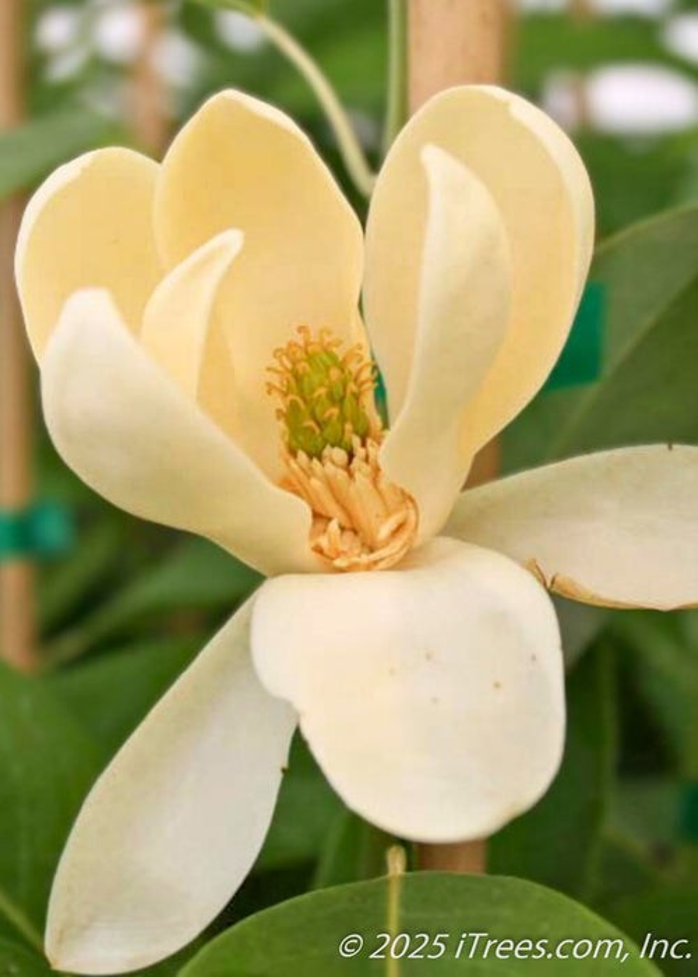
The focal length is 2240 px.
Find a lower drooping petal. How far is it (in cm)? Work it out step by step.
Location: (422, 687)
Edge pixels: (265, 584), (550, 776)
Size in the image = sqrt((550 - 265)^2 + (776 - 584)^2) = 344 px
Actual size ≈ 3.9 cm
Depth = focal length * actual size / size in the image = 2240 * 3.9 / 344 = 25.4 cm
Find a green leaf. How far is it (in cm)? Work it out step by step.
Location: (412, 914)
Edge pixels: (182, 973), (617, 931)
Size in the image = sqrt((617 - 182)^2 + (973 - 931)^2) = 437 px
Actual size ≈ 5.3 cm
Depth = focal length * actual size / size in the image = 2240 * 5.3 / 437 = 27.2 cm
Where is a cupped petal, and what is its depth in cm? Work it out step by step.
Location: (448, 337)
Edge pixels: (423, 538), (471, 172)
Size in the image = sqrt((471 - 423)^2 + (538 - 172)^2) = 369 px
Actual size ≈ 4.3 cm
Depth = focal length * actual size / size in the image = 2240 * 4.3 / 369 = 26.1 cm
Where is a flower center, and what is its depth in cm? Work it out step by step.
Location: (339, 454)
Edge pixels: (300, 328), (373, 568)
Size in the image = sqrt((373 - 300)^2 + (568 - 328)^2) = 251 px
Actual size ≈ 3.3 cm
Depth = focal length * actual size / size in the image = 2240 * 3.3 / 251 = 29.5 cm
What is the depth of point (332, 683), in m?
0.257
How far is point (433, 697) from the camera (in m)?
0.254
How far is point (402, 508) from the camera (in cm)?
28.8
